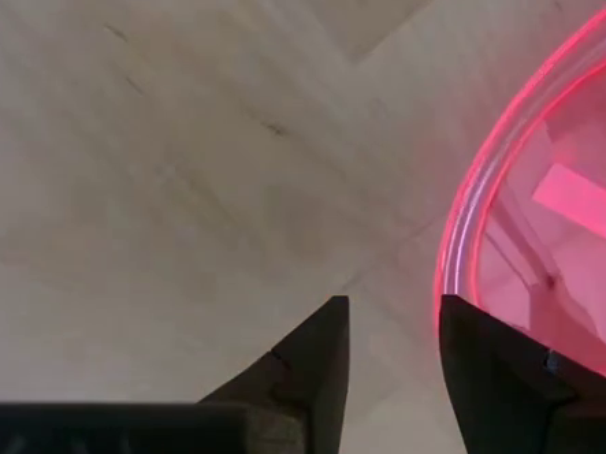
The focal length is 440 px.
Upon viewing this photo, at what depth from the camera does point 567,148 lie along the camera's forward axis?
11.9cm

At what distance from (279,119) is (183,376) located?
3.20 inches

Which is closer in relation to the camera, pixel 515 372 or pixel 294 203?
pixel 515 372

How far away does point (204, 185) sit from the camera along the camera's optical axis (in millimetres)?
113

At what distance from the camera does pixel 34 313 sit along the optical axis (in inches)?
4.79

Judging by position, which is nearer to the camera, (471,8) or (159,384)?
(471,8)

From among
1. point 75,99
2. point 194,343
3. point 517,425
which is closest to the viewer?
point 517,425

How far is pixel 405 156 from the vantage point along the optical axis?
116 millimetres

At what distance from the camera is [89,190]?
11.1cm

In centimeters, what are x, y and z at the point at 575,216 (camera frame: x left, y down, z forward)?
(-8.4, -0.3, 12.8)

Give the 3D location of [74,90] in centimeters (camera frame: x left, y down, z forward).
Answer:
(4.9, -2.9, 10.2)

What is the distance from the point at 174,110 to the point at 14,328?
0.237 feet

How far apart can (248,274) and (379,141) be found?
50mm

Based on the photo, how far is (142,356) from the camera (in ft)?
0.429

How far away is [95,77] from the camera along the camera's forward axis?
10.1 centimetres

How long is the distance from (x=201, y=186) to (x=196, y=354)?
5.2cm

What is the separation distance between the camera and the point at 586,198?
12.6 cm

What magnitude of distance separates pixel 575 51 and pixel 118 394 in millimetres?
159

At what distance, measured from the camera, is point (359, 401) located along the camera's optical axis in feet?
0.487

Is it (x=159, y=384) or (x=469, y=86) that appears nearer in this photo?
(x=469, y=86)

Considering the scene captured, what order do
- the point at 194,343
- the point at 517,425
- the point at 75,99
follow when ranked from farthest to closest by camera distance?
the point at 194,343
the point at 75,99
the point at 517,425

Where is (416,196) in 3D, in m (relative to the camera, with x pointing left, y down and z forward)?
(-0.032, -0.009, 0.121)

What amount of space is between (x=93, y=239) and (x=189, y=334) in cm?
3.7
